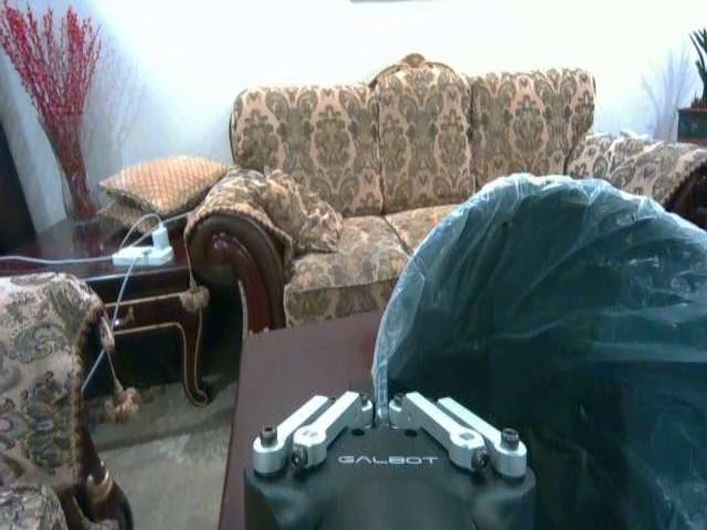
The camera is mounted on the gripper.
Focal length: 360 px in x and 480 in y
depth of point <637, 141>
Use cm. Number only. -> 180.2
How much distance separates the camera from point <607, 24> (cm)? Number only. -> 231.3
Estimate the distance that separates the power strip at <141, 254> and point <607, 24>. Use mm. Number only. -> 2856
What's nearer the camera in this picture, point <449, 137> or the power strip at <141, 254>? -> power strip at <141, 254>
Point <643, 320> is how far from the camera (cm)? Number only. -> 26.1
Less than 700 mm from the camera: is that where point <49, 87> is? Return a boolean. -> False
